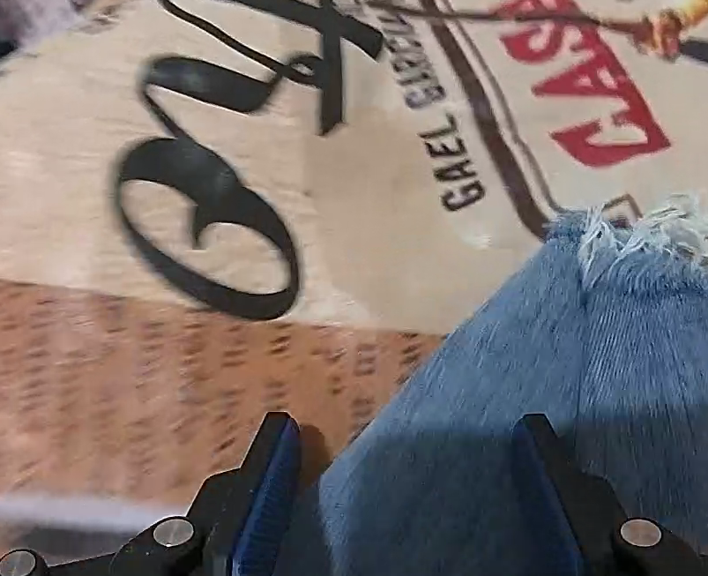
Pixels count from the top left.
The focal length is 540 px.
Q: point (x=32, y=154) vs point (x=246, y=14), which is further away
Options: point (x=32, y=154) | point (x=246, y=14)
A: point (x=246, y=14)
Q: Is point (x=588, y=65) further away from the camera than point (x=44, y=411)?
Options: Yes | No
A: Yes
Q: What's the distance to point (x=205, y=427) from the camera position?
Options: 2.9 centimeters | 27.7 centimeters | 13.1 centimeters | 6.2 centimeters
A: 13.1 centimeters
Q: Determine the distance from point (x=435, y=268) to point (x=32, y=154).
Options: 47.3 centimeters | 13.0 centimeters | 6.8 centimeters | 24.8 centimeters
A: 13.0 centimeters
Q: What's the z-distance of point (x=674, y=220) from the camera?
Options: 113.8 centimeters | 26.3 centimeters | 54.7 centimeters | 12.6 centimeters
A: 12.6 centimeters
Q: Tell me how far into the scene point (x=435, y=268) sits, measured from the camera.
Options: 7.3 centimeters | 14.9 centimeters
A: 14.9 centimeters
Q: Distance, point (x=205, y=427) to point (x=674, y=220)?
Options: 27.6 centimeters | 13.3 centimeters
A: 13.3 centimeters
